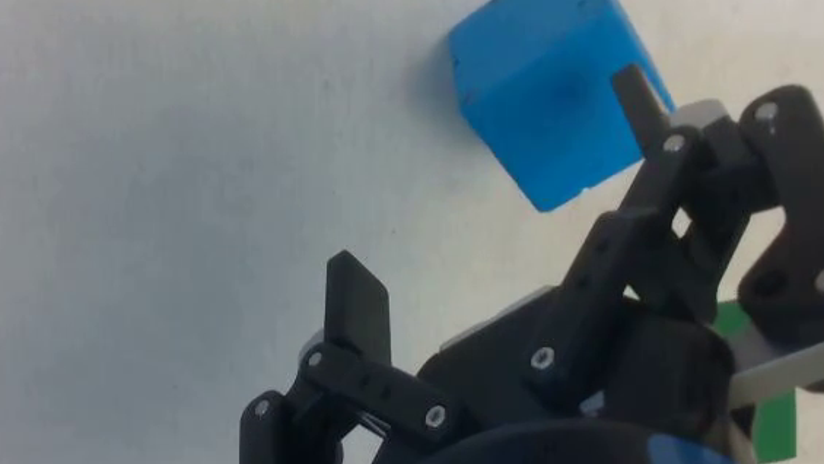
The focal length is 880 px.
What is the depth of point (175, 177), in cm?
33.1
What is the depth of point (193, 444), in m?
0.435
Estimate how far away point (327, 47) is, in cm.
29.7
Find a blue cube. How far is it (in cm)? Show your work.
Location: (535, 54)
Opposite edges: (476, 129), (634, 34)
Apparent size = √((634 - 476)² + (129 - 34)²) = 184 px
Real size ≈ 5.0 cm
Distance = focal length · real size / apparent size = 880 · 5.0 / 184 = 23.9 cm
